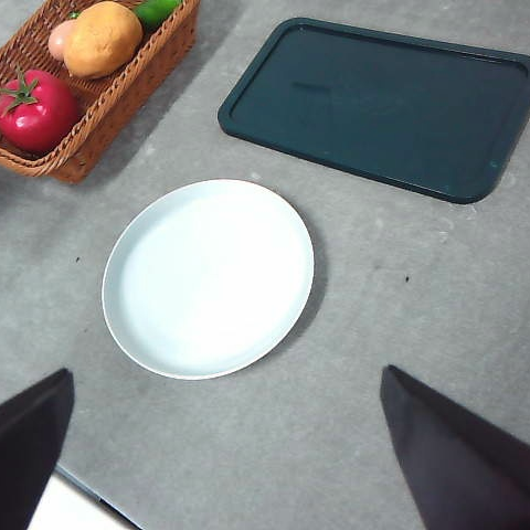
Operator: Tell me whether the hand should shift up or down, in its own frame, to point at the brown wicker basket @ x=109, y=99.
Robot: up
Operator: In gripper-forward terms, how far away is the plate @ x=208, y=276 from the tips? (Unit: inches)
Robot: approx. 11.6 inches
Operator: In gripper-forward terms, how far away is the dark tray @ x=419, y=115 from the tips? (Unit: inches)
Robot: approx. 14.3 inches
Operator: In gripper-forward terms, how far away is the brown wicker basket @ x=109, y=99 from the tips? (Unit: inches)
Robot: approx. 16.0 inches
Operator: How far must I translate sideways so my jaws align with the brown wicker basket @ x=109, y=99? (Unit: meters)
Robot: left: 0.114 meters
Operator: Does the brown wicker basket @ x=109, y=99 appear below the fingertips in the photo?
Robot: no
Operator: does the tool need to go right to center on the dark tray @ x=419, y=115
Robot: yes
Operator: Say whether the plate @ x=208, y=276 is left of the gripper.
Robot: yes
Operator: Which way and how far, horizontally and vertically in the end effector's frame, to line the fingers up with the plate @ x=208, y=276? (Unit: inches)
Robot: left: 0.7 inches / down: 3.7 inches
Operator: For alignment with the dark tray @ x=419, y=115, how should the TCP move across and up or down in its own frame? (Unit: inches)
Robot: right: 6.8 inches / up: 1.3 inches
